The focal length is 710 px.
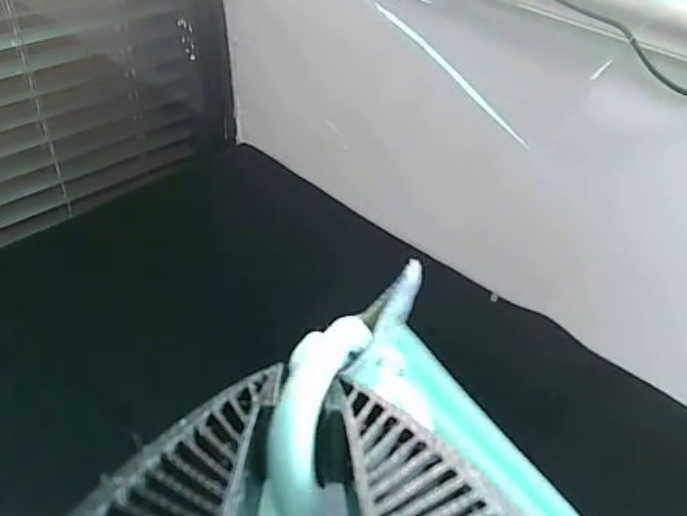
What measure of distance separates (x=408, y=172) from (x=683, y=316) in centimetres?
24.4

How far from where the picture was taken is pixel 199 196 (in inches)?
29.89

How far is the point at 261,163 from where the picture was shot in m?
0.809

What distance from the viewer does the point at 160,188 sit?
77.1 cm

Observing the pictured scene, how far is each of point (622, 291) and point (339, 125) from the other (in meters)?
0.284

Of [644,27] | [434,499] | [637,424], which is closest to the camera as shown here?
[434,499]

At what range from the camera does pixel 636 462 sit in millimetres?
488

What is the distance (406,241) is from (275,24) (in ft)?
0.755

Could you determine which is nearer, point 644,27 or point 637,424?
point 644,27

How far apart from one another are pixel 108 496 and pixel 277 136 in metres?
0.665

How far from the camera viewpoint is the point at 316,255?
67.5cm

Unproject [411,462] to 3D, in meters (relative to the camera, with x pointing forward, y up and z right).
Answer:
(0.104, -0.030, 0.010)

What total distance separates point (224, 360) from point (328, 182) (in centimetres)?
22.9

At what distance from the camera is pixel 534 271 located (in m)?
0.563

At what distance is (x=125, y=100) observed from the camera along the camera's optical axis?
0.687 metres

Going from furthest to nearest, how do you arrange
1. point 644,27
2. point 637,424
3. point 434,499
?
point 637,424, point 644,27, point 434,499

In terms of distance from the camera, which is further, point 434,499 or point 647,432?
point 647,432

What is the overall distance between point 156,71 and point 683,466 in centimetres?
56.6

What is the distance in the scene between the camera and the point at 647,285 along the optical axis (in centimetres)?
48.7

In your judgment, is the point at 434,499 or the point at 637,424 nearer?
the point at 434,499

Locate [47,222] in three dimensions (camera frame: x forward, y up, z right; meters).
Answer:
(0.691, 0.034, -0.289)

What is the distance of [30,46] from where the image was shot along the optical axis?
58.9cm

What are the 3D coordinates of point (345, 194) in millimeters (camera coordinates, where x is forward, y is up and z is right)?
(701, 63, 2)
